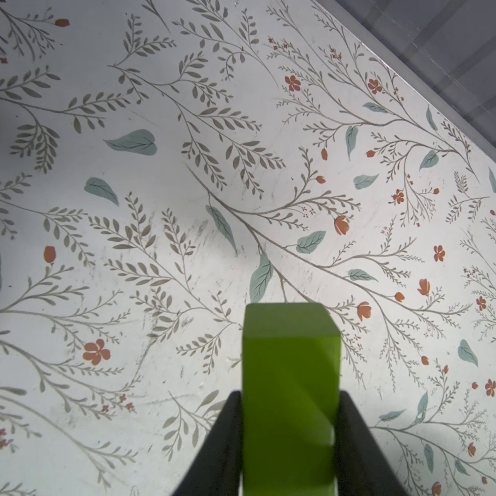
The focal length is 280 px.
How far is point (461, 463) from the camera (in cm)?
26.0
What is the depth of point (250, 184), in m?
0.222
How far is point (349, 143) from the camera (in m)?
0.263
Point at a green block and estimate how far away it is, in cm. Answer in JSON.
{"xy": [292, 335], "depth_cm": 7.9}
